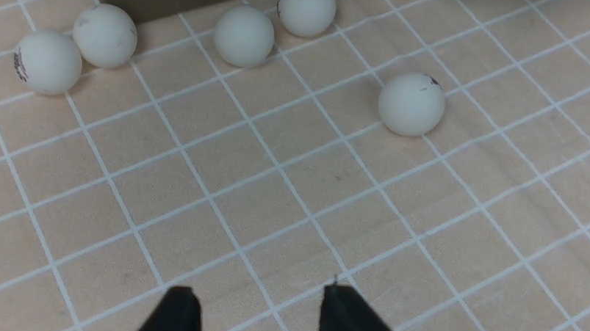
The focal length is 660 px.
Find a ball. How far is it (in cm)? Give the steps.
Pixel: (412, 95)
Endpoints: (378, 104), (444, 104)
Apparent span = 444 - 378 = 66 px
True span ≈ 3.9 cm
Depth = focal length × true span / apparent span = 660 × 3.9 / 66 = 39.0 cm
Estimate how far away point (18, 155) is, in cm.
40.1
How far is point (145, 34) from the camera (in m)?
0.457
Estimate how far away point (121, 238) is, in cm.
37.6
